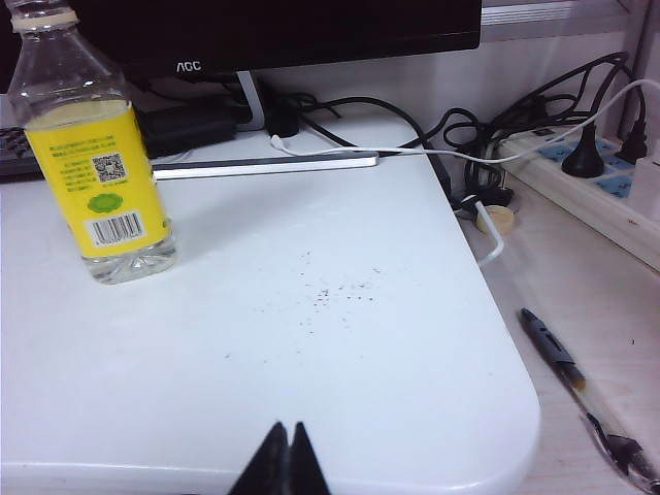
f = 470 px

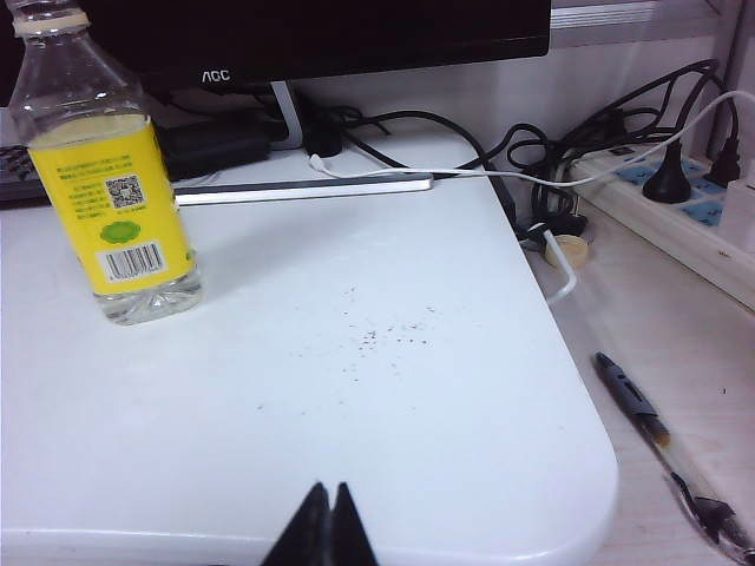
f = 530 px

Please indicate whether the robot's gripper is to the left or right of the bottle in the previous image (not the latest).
right

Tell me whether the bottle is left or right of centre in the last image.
left

